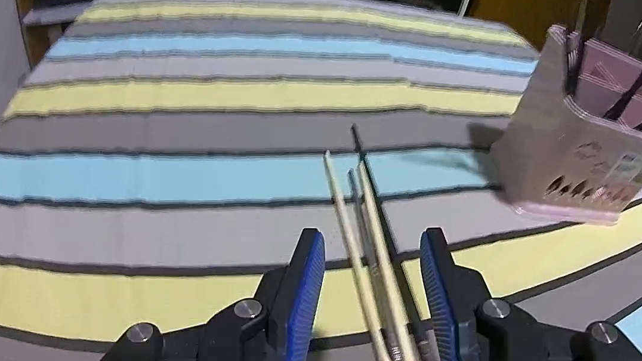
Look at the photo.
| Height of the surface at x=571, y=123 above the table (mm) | 96 |
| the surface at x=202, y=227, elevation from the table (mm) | 0 |
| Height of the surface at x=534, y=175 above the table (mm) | 36 |
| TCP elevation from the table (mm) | 101 |
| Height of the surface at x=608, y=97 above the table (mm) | 109 |
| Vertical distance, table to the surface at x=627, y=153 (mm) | 87 |
